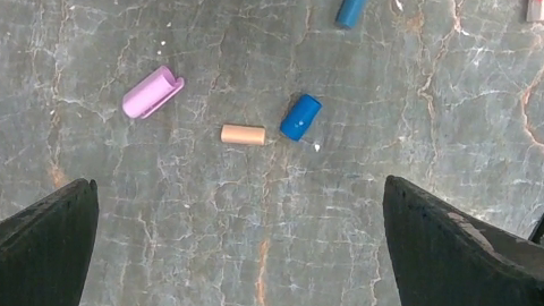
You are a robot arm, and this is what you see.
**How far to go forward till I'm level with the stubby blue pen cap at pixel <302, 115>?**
Roughly 13 cm.

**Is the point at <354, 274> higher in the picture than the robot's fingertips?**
No.

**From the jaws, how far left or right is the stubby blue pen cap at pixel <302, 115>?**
Right 4 cm.

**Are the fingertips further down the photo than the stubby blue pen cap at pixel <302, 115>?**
Yes.

